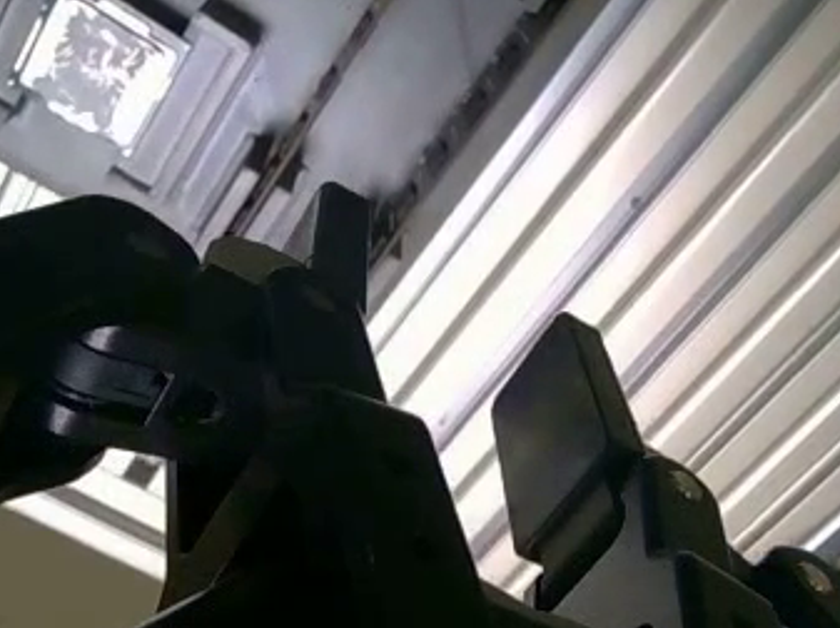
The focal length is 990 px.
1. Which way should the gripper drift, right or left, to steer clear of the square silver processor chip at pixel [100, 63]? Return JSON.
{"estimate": "right"}
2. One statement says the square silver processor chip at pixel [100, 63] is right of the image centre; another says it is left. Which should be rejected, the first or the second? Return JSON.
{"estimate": "the first"}
